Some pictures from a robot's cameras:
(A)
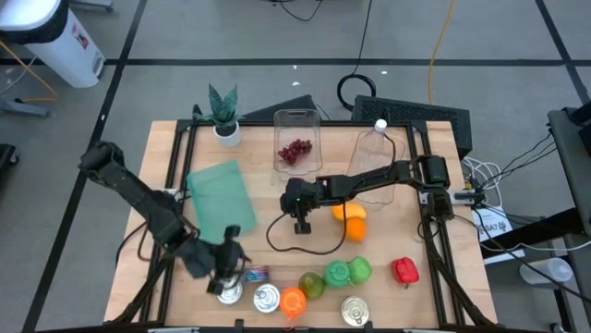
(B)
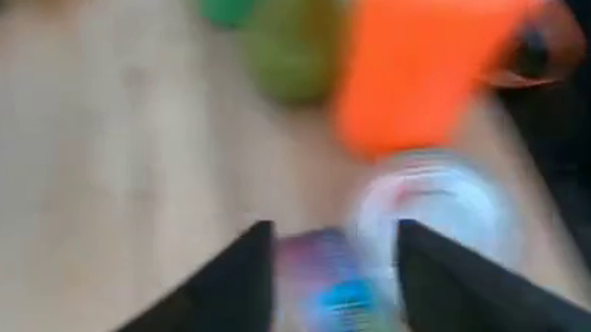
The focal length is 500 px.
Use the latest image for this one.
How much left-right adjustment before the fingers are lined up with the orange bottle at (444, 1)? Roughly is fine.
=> Around 5 cm right.
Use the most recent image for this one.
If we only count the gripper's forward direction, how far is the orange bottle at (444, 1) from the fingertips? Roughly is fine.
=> That'd be 9 cm.
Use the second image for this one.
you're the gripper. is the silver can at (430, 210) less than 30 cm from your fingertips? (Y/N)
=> Y
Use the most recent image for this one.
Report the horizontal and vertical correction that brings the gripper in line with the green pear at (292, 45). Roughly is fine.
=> Just 1 cm left and 2 cm up.
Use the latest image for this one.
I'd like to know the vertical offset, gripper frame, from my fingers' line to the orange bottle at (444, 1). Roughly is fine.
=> You need 5 cm up.
